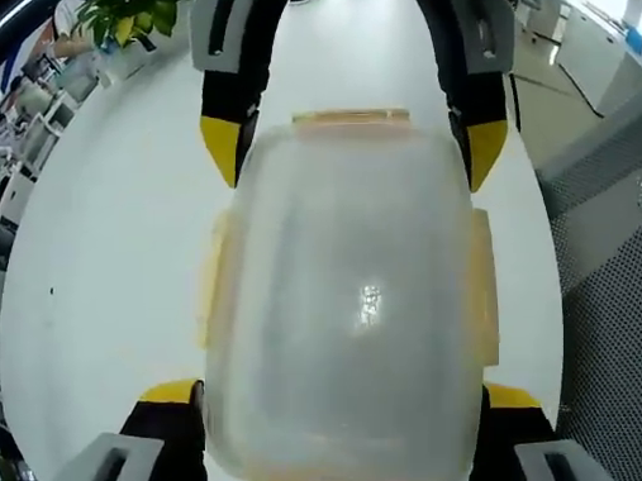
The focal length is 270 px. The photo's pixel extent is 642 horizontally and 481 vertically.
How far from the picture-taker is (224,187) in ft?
0.739

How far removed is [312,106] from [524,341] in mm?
273

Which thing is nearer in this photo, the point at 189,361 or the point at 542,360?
the point at 542,360

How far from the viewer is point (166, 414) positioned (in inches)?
2.52

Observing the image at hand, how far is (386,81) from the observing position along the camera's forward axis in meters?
0.247

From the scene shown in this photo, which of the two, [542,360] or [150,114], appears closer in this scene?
[542,360]

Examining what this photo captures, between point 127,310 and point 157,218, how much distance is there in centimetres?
9.5

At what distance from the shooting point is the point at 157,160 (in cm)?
27.3

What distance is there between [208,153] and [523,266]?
0.298 metres

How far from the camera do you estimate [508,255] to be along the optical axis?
0.156 m

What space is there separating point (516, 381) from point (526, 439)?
10.6cm

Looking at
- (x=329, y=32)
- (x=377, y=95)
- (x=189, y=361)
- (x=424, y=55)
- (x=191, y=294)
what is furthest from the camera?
(x=329, y=32)

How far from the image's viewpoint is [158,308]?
0.193 metres

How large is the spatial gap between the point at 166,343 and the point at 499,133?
10.01 inches

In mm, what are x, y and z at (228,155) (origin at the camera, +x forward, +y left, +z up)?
(118, 44, 41)

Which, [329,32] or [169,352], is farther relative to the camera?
[329,32]

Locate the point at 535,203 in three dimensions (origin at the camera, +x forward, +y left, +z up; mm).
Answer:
(166, -172, 35)

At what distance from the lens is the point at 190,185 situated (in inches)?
9.37

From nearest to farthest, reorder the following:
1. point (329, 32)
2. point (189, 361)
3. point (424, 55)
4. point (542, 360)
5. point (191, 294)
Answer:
point (542, 360)
point (189, 361)
point (191, 294)
point (424, 55)
point (329, 32)

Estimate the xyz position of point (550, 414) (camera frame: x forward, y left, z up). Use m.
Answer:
(0.103, -0.157, -0.118)

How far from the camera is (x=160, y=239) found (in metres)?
0.221

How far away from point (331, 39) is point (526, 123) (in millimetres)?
1663

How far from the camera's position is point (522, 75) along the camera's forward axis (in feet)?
4.732
